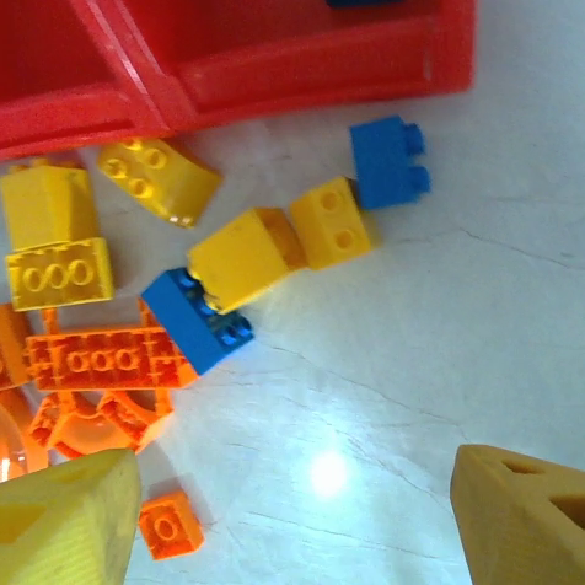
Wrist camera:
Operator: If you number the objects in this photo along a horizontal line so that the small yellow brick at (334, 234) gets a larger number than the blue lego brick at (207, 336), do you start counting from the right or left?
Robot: left
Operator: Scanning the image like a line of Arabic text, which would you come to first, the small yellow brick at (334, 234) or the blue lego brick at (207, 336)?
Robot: the small yellow brick
